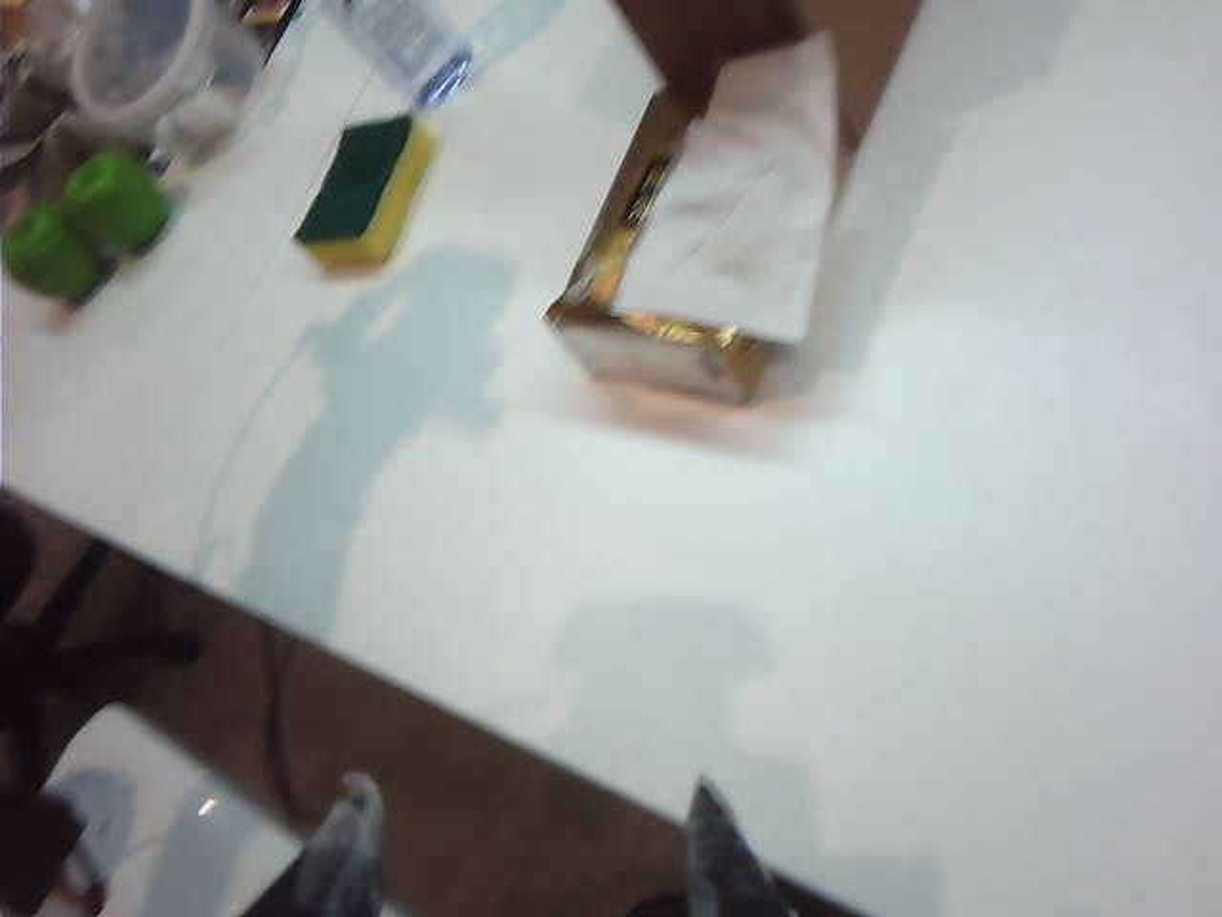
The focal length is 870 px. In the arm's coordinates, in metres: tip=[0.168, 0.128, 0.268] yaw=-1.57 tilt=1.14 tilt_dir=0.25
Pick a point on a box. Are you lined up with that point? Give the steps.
Box: at (715, 362)
Going straight down, the gripper lands at: (962, 915)
Error right in the picture ~ -0.059 m
Error up in the picture ~ 0.211 m
Picture right, in the arm's axes = (cos(yaw), sin(yaw)) = (cos(-1.57), sin(-1.57)) = (0.001, -1.000)
Picture up, in the arm's axes = (-sin(yaw), cos(yaw)) = (1.000, 0.001)
Move = error right * picture right + error up * picture up = -0.059 * (0.001, -1.000) + 0.211 * (1.000, 0.001) = (0.211, 0.059) m
New position = tip + move = (0.168, 0.128) + (0.211, 0.059) = (0.379, 0.187) m
Distance to move = sqrt(0.211**2 + 0.059**2) = 0.219 m
Lined up (within 0.02 m)? 0.219 >= 0.02, so no
